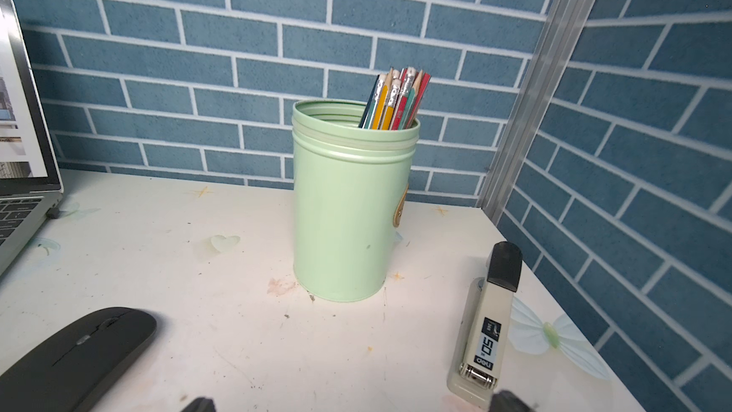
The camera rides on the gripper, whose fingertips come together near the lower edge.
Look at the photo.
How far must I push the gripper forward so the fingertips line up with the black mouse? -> 5 cm
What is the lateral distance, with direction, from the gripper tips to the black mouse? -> 20 cm to the left
